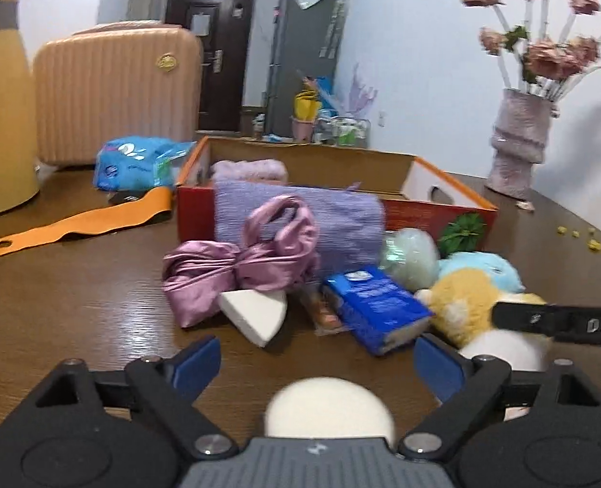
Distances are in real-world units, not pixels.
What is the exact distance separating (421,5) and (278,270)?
177.6 cm

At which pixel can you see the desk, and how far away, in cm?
[57,306], 23.2 cm

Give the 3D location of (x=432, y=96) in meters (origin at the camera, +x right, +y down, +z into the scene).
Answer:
(0.568, -0.650, 1.403)

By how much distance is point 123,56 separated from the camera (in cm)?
45.3

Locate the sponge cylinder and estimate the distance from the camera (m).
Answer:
(328, 407), 0.156 m

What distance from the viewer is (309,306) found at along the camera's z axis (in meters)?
0.260

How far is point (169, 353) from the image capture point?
214 mm

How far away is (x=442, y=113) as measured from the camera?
1.330 metres

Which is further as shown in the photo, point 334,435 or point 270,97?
point 270,97

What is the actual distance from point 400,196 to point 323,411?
1.473 ft

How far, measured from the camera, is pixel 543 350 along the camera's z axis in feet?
0.596

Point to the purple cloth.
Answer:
(321, 220)

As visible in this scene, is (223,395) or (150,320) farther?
(150,320)

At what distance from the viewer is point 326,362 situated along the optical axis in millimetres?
226

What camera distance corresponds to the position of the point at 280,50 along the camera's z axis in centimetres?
270.6

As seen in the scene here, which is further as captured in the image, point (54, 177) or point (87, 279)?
point (54, 177)

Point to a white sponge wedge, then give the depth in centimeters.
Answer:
(254, 315), 22.6 centimeters

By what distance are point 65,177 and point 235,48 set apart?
14.135 ft

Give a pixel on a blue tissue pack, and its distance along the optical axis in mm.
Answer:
[376, 308], 241 mm

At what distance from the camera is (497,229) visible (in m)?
0.497

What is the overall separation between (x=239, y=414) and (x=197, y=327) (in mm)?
80

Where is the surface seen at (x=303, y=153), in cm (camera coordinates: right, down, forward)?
(0.3, -13.1, 50.9)
